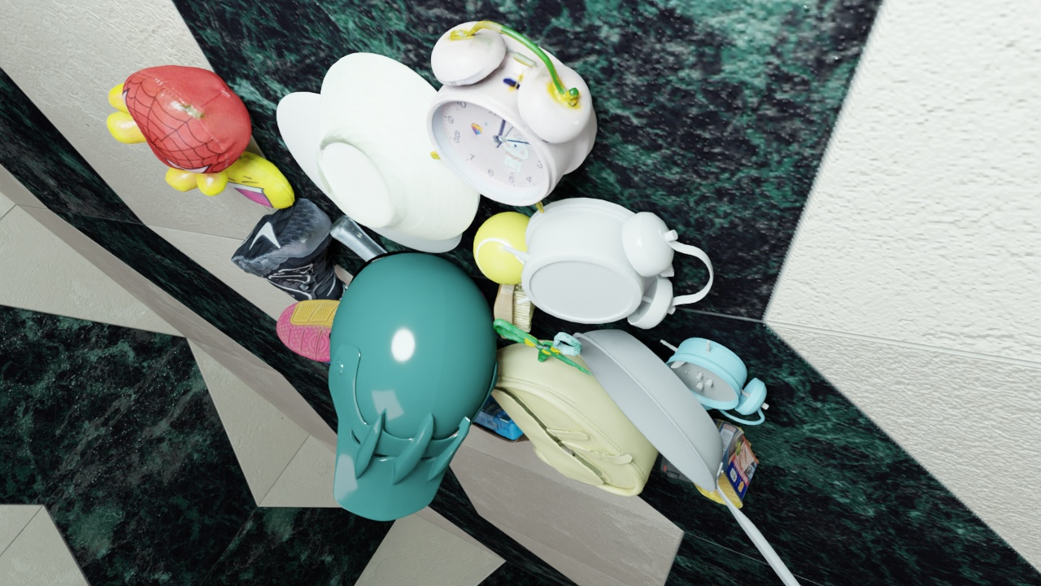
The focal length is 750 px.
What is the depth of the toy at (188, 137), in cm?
80.9
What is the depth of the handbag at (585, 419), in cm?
90.0
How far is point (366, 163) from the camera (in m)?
0.761
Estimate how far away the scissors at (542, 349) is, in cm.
76.9
